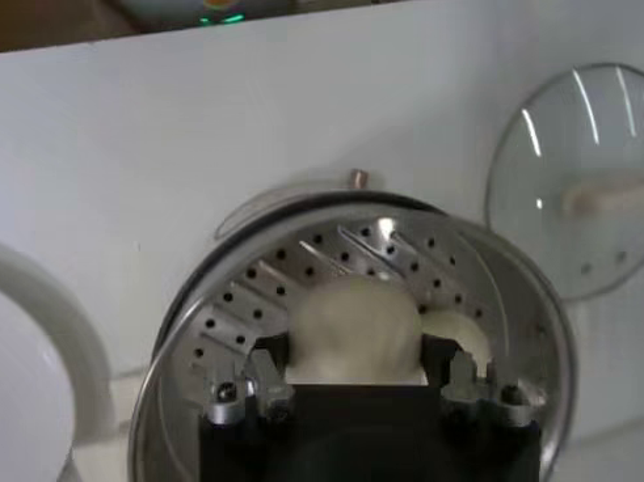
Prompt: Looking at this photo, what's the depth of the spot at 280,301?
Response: 31.0 centimetres.

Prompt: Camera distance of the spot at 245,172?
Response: 42.8 centimetres.

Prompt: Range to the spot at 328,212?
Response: 25.7 centimetres.

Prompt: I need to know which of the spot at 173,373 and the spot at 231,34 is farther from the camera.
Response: The spot at 231,34.

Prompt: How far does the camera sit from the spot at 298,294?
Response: 31.1 centimetres.

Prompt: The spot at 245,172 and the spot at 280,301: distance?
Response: 16.8 centimetres.

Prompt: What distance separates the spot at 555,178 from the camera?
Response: 50.1 centimetres.

